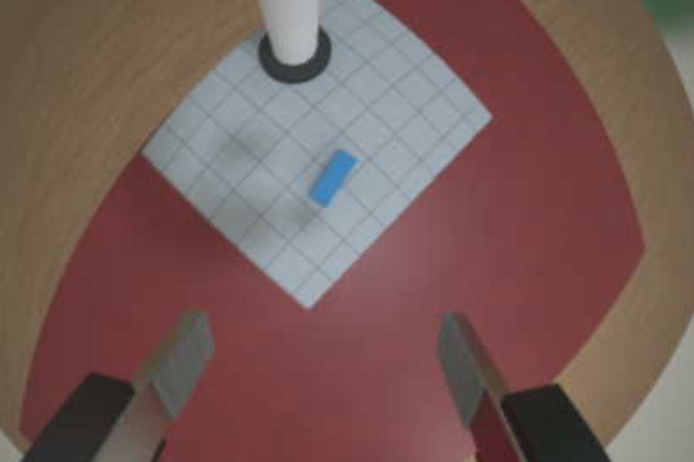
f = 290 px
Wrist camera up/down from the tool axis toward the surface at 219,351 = Down
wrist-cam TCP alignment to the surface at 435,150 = 0.122 metres to the right; 0.068 metres up
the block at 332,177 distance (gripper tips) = 0.248 metres
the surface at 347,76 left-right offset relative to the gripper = 0.010 metres to the right
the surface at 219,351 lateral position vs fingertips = 0.170 metres to the left
